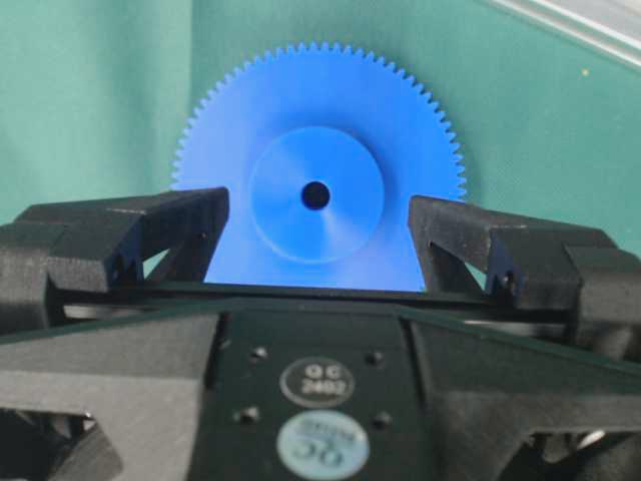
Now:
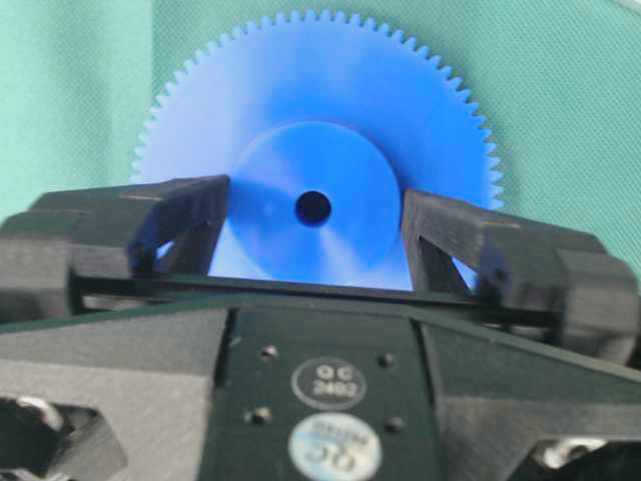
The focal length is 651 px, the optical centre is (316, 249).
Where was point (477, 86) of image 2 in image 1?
[445, 100]
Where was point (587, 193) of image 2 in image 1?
[537, 185]
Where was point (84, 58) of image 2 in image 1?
[137, 82]
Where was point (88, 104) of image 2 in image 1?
[139, 118]
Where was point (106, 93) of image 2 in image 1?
[153, 109]
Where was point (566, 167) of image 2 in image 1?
[520, 164]
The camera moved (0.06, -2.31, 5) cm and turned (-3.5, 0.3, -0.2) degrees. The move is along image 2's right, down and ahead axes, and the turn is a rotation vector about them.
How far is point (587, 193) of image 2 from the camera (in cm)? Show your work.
Same point in image 1: (537, 185)
Lens distortion: small
Without the rotation = (537, 185) rotated by (3.5, -0.3, 0.2) degrees = (535, 145)
Shift in x = 535 - 587 = -52 px
Pixels from centre = 535 - 316 = 219 px
Depth = (focal length * move right - pixels from centre * move ahead) / shift = (651 * 0.06 - 219 * 5) / (-52) = (39.06 - 1095) / (-52) = -1055.94 / (-52) = 20.3 cm
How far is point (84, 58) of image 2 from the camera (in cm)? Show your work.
Same point in image 1: (137, 82)
Lens distortion: small
Without the rotation = (137, 82) rotated by (3.5, -0.3, 0.2) degrees = (131, 38)
Shift in x = 131 - 84 = 47 px
Pixels from centre = 131 - 316 = -185 px
Depth = (focal length * move right - pixels from centre * move ahead) / shift = (651 * 0.06 - (-185) * 5) / 47 = (39.06 - (-925)) / 47 = 964.06 / 47 = 20.5 cm
